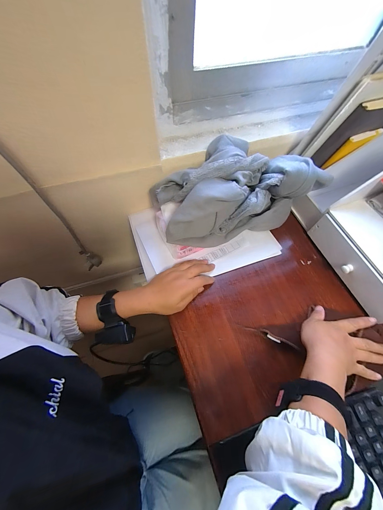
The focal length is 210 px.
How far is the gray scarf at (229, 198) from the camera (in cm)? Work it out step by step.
Endpoints: (174, 244), (293, 155)
Real size ≈ 29.7 cm
Apparent size = √((293 − 174)² + (244 − 155)²) = 149 px
Depth = focal length × real size ÷ apparent size = 210 × 29.7 ÷ 149 = 41.9 cm
